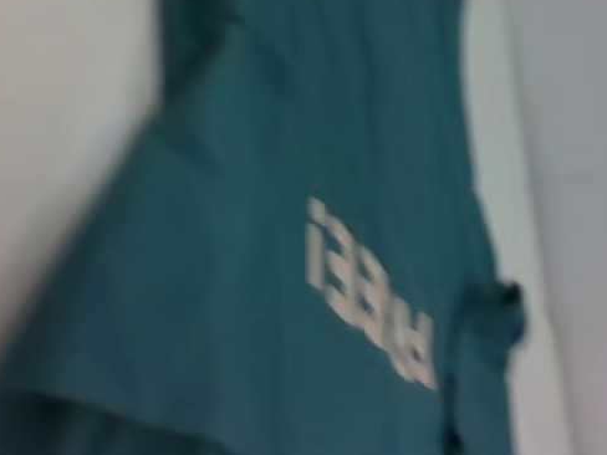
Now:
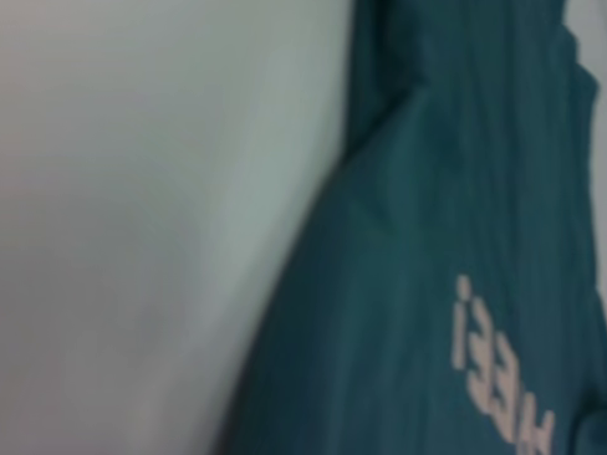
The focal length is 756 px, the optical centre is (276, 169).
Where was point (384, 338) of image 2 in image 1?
[210, 274]
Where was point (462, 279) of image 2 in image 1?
[314, 201]
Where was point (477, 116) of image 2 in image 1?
[322, 42]
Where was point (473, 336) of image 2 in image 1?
[331, 254]
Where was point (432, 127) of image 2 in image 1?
[260, 60]
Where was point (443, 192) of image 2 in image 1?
[282, 122]
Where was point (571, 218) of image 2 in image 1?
[442, 127]
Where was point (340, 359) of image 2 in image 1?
[148, 303]
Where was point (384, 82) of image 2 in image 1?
[198, 22]
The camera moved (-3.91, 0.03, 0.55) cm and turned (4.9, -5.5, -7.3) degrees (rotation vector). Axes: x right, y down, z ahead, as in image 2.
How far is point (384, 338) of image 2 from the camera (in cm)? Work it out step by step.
Same point in image 1: (210, 274)
Lens distortion: small
Without the rotation = (210, 274) rotated by (-4.9, 5.5, 7.3) degrees = (265, 335)
Shift in x = 265 − 384 = -119 px
Pixels from centre = 265 − 276 = -11 px
Depth = (focal length × move right − pixels from centre × move ahead) / shift = (756 × (-3.91) − (-11) × 0.55) / (-119) = (-2955.96 − (-6.05)) / (-119) = -2949.91 / (-119) = 24.8 cm
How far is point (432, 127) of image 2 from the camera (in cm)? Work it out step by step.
Same point in image 1: (260, 60)
Lens distortion: small
Without the rotation = (260, 60) rotated by (-4.9, 5.5, 7.3) degrees = (342, 128)
Shift in x = 342 − 432 = -90 px
Pixels from centre = 342 − 276 = 66 px
Depth = (focal length × move right − pixels from centre × move ahead) / shift = (756 × (-3.91) − 66 × 0.55) / (-90) = (-2955.96 − 36.3) / (-90) = -2992.26 / (-90) = 33.2 cm
